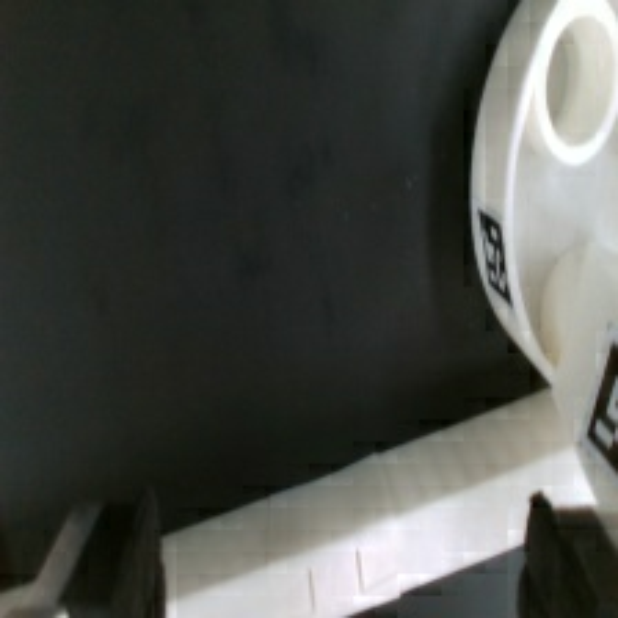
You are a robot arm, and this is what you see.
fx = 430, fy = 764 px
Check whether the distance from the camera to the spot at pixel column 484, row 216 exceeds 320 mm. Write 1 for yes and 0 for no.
0
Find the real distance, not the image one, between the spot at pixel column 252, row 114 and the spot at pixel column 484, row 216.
Roughly 95 mm.
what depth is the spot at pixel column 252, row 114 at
Roughly 173 mm.
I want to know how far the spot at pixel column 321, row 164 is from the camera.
Roughly 178 mm.
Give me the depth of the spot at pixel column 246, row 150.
Roughly 175 mm.
